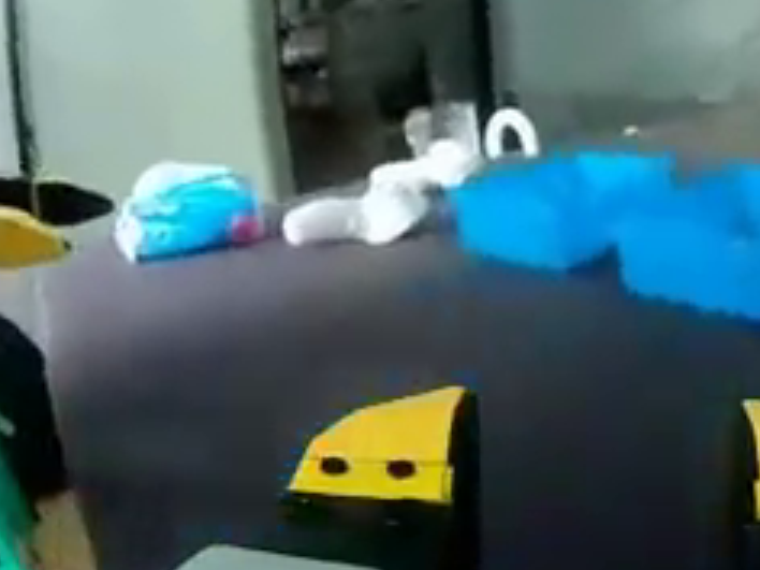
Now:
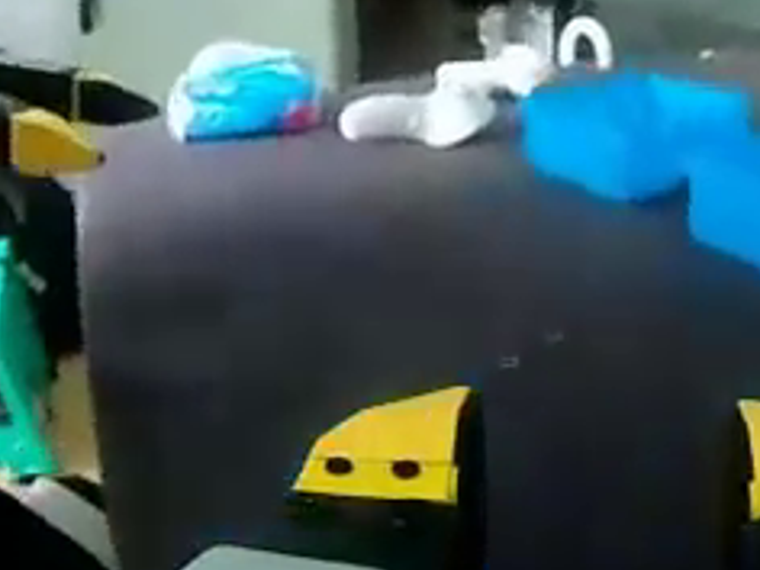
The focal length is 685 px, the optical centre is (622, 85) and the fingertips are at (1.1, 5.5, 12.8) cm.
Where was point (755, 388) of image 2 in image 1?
[745, 395]
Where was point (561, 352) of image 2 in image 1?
[520, 407]
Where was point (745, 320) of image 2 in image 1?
[688, 355]
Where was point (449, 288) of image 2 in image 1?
[400, 366]
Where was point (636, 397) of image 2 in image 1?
[591, 436]
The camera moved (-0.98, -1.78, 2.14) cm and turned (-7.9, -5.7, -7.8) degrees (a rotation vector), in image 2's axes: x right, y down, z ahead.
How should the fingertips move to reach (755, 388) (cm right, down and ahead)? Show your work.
In image 1: (745, 395)
Lens distortion: too large to triangulate
Estimated depth ≈ 27.7 cm
Right of the camera ≈ 5.8 cm
Down from the camera ≈ 13.3 cm
Offset = (right, down, depth) - fingertips = (5.8, 13.3, 27.7) - (1.1, 5.5, 12.8) = (4.7, 7.8, 14.9) cm
Between the fingers? no
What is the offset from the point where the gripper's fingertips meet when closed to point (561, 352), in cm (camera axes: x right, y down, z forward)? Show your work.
In image 1: (520, 407)
Lens distortion: too large to triangulate
Estimated depth ≈ 29.9 cm
Right of the camera ≈ -2.8 cm
Down from the camera ≈ 12.4 cm
Offset = (right, down, depth) - fingertips = (-2.8, 12.4, 29.9) - (1.1, 5.5, 12.8) = (-3.9, 6.9, 17.1) cm
Between the fingers? no
